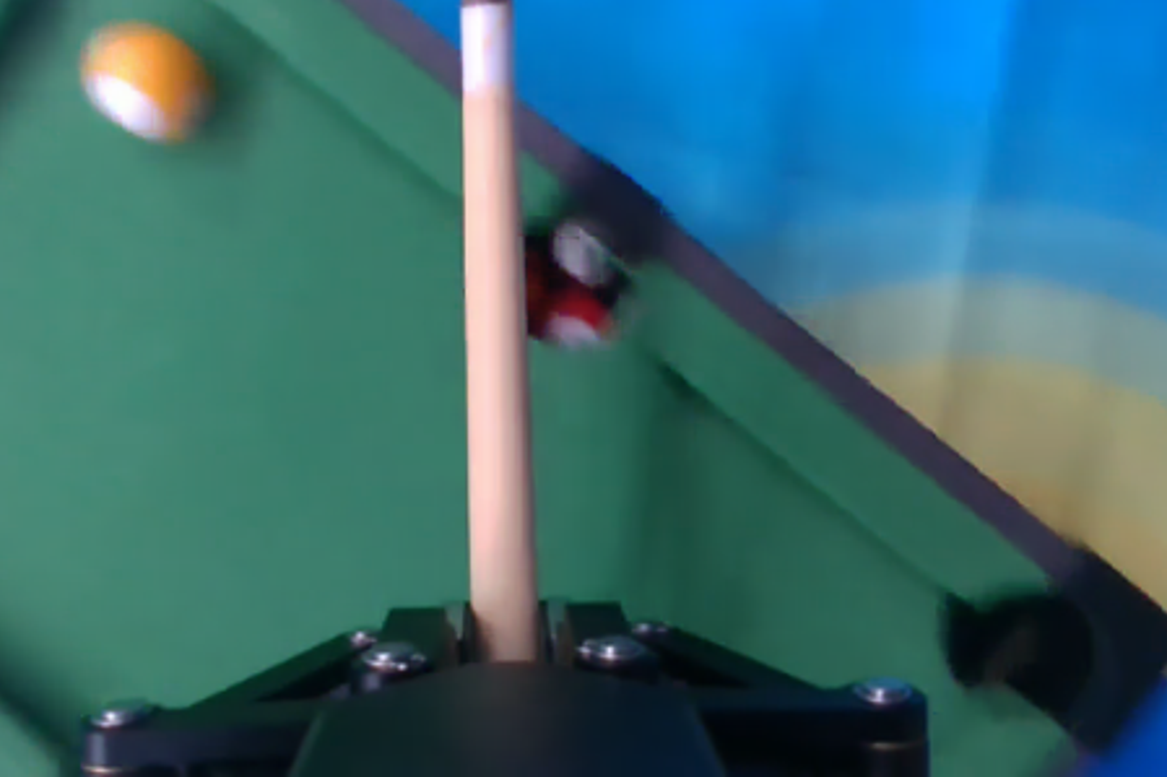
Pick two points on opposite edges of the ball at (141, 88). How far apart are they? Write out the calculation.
Actual span ≈ 2.6 cm
Edge pixels: (117, 125), (176, 36)
Span in pixels = √((176 − 117)² + (125 − 36)²) = 107 px
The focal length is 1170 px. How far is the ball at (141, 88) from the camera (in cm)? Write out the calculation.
Depth = focal length × actual span / span in pixels = 1170 × 2.6 / 107 = 28.4 cm
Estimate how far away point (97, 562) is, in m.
0.309
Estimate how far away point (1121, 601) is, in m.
0.289
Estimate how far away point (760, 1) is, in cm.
35.2
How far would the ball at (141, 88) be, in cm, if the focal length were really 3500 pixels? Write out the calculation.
Depth = focal length × actual span / span in pixels = 3500 × 2.6 / 107 = 85.0 cm
